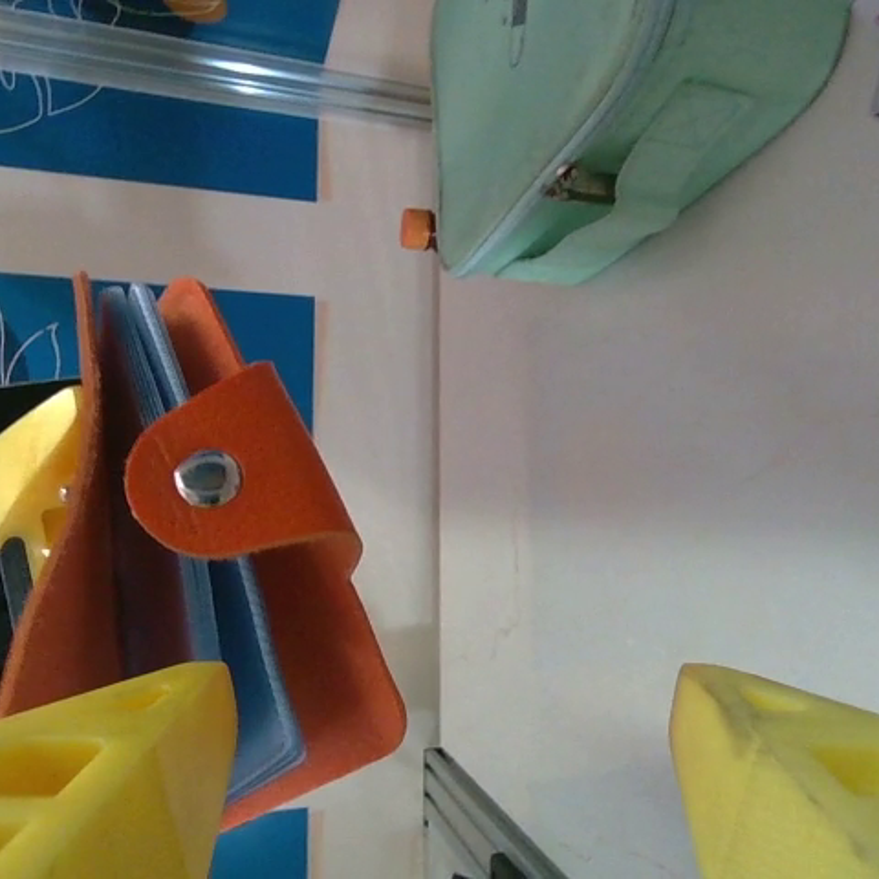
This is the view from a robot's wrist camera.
**Where does the card holder at pixel <286, 522> sit relative to the end effector, in its frame, along all three axes?**
Left: 0.026 m, up: 0.011 m, forward: 0.024 m

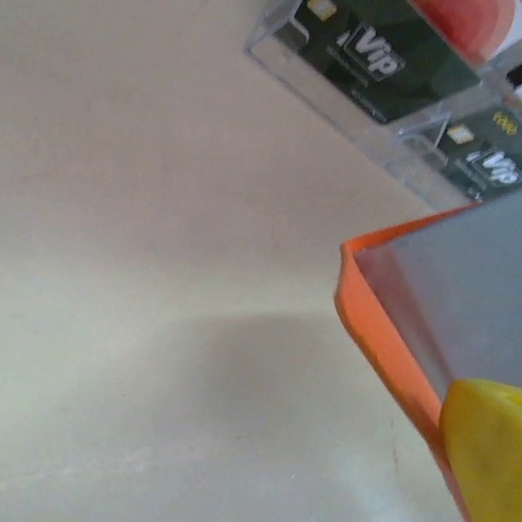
**Where does the card at pixel <354, 30> sit relative to the end effector, in its frame, along all three axes?**
Right: 0.069 m, up: 0.058 m, forward: 0.157 m

